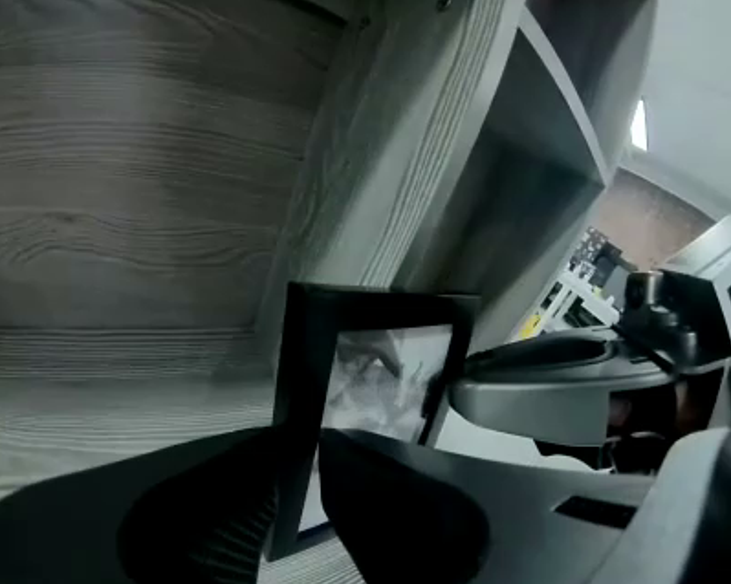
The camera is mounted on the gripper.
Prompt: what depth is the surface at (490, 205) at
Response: 34.9 cm

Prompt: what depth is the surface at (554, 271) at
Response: 29.8 cm

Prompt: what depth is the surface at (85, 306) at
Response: 15.5 cm

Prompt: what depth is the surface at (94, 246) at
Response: 14.0 cm

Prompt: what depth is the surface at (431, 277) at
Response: 38.9 cm

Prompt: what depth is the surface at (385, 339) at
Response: 11.6 cm

